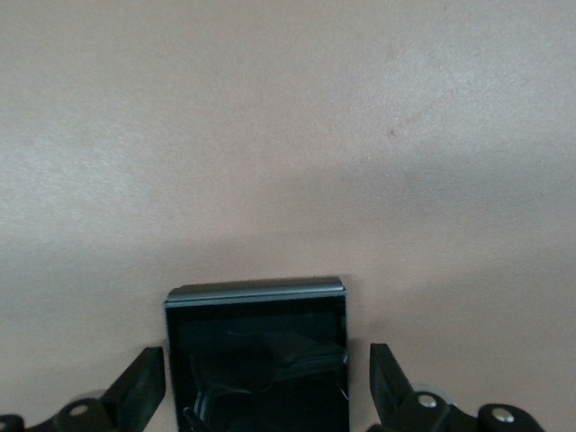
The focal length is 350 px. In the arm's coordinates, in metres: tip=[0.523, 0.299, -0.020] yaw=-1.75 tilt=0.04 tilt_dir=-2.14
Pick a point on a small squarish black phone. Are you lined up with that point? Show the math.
Small squarish black phone: pixel (257, 341)
Going straight down, the gripper lands at: (268, 351)
Offset right in the picture: about -0.004 m
Offset up in the picture: about 0.017 m
Picture right, in the arm's axes = (cos(yaw), sin(yaw)) = (cos(-1.75), sin(-1.75)) = (-0.178, -0.984)
Picture up, in the arm's axes = (-sin(yaw), cos(yaw)) = (0.984, -0.178)
Move = offset right * picture right + offset up * picture up = -0.004 * (-0.178, -0.984) + 0.017 * (0.984, -0.178) = (0.017, 0.001) m
Target = tip + move = (0.523, 0.299) + (0.017, 0.001) = (0.540, 0.300) m
Length of the move = sqrt(0.017^2 + 0.001^2) = 0.017 m
Lined up (within 0.02 m)? 0.017 < 0.02, so yes
